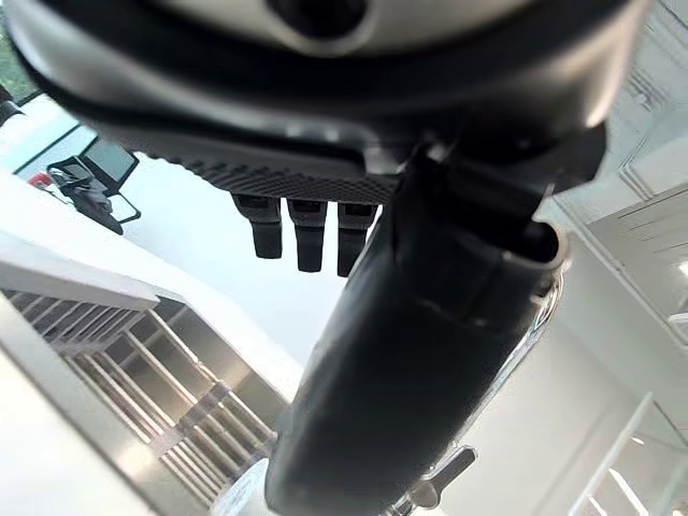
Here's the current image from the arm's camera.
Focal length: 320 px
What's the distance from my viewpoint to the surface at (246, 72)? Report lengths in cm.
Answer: 4.3
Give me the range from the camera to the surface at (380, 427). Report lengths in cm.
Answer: 7.0
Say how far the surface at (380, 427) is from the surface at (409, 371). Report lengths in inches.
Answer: 0.7
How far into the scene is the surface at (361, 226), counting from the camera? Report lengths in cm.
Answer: 13.3
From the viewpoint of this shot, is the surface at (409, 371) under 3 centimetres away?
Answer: No
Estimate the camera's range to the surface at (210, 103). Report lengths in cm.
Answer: 4.6
